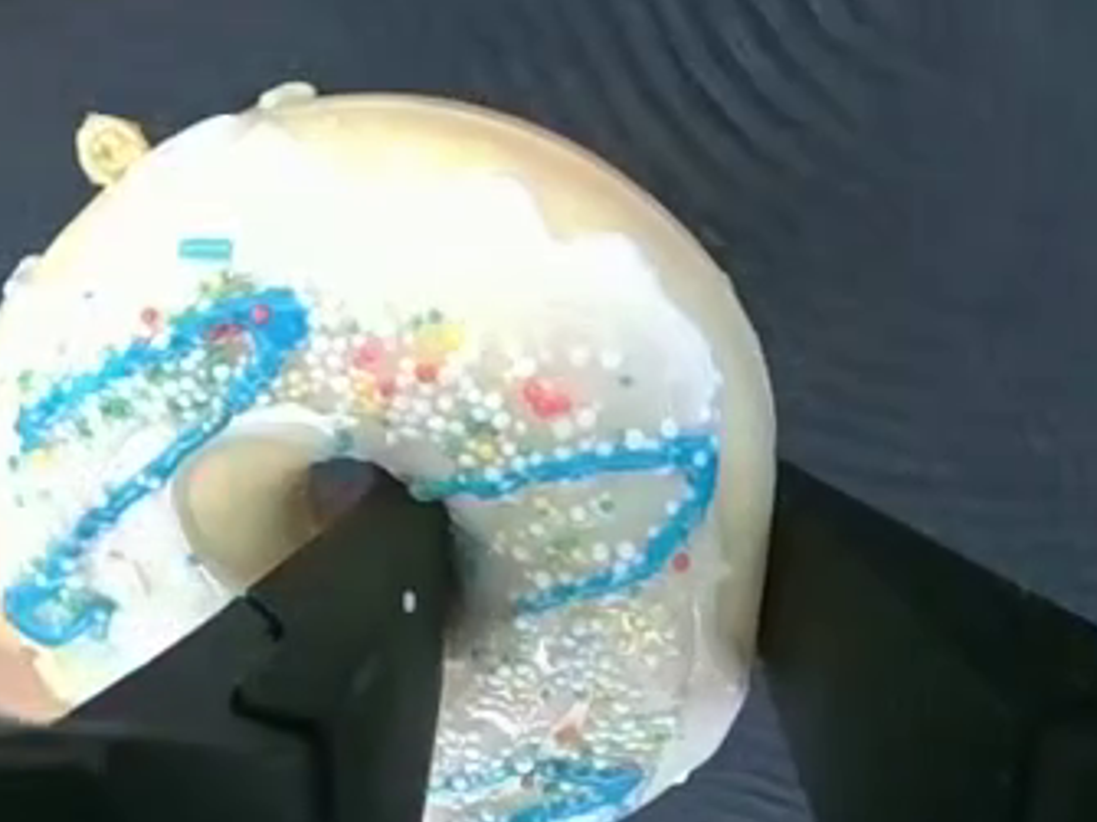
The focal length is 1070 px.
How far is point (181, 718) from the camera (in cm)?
5.9
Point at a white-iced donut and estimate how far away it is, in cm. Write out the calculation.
Position in the image: (394, 443)
Endpoints: (11, 282), (754, 619)
Apparent size = √((754 − 11)² + (619 − 282)²) = 816 px
Real size ≈ 7.3 cm
Depth = focal length × real size / apparent size = 1070 × 7.3 / 816 = 9.6 cm
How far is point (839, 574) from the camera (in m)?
0.082
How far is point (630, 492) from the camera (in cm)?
9.0
